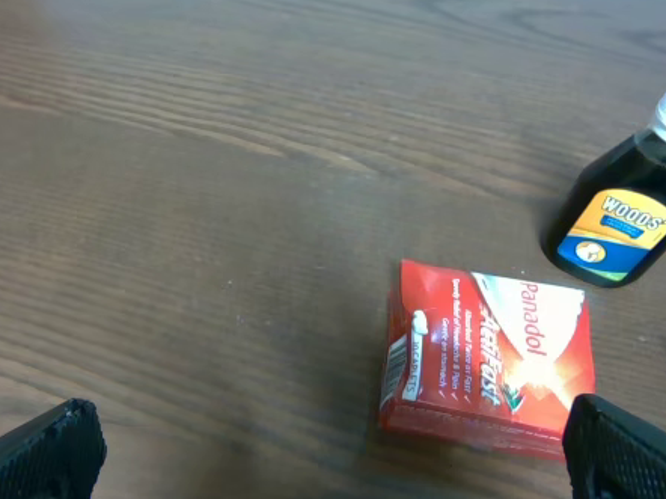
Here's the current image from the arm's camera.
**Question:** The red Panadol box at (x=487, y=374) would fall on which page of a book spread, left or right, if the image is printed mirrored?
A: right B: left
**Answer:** B

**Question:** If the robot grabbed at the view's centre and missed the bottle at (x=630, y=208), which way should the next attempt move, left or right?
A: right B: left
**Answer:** A

